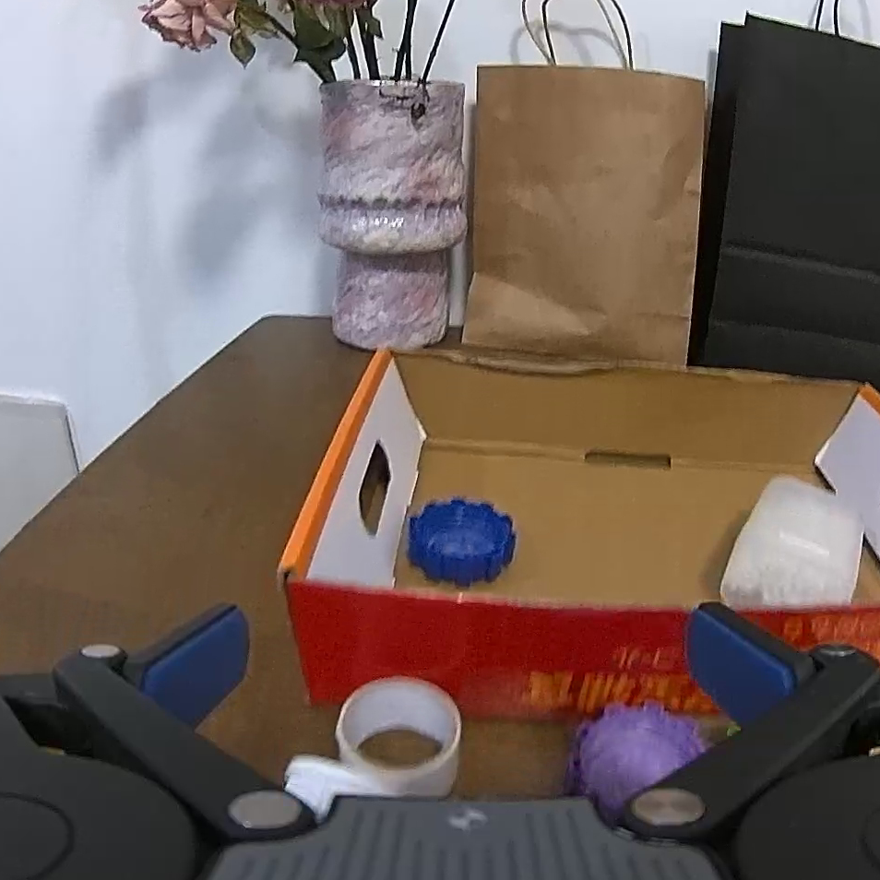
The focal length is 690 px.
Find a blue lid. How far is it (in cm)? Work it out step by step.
Location: (462, 542)
Edge pixels: (408, 542), (515, 542)
Span in pixels = 515 - 408 = 107 px
True span ≈ 5.4 cm
Depth = focal length × true span / span in pixels = 690 × 5.4 / 107 = 34.8 cm
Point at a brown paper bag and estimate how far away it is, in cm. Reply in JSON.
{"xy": [585, 214], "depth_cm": 58.5}
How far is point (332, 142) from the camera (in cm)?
53.8
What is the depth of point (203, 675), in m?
0.114
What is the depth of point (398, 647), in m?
0.244
